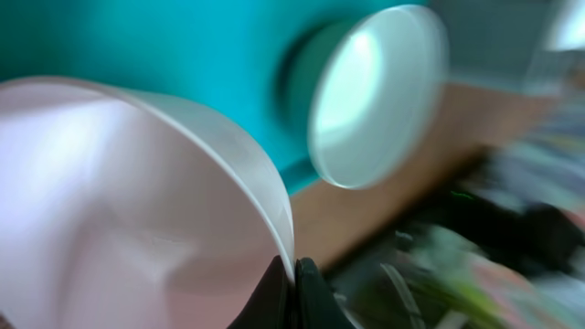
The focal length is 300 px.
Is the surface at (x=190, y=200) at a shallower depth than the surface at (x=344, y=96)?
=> Yes.
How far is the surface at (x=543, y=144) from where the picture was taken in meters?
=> Roughly 0.793 meters.
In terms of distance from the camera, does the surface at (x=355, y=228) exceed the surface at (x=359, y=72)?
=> Yes.
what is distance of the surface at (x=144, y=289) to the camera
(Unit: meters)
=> Roughly 0.133 meters.
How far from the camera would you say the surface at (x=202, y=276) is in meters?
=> Roughly 0.138 meters.
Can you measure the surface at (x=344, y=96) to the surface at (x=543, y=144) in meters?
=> Roughly 0.851 meters.
